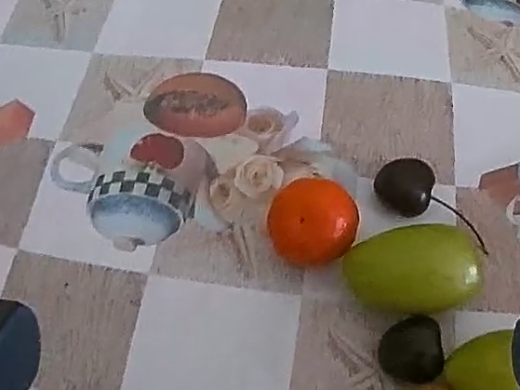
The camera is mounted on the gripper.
To make the mandarin at pixel (x=313, y=220) bump the cherry at pixel (x=404, y=185) by a sideways shove, should the shove go rightward or leftward, as the camera sees it?
[a] leftward [b] rightward
b
If the image is split into two equal columns numbered 0 and 1 from the left, which holds the green fruit at pixel (x=413, y=269), column 0 or column 1?
[a] column 1 [b] column 0
a
Going straight to the green fruit at pixel (x=413, y=269) from the mandarin at pixel (x=313, y=220), does the wrist move toward the image's left or right side?
[a] left [b] right
b
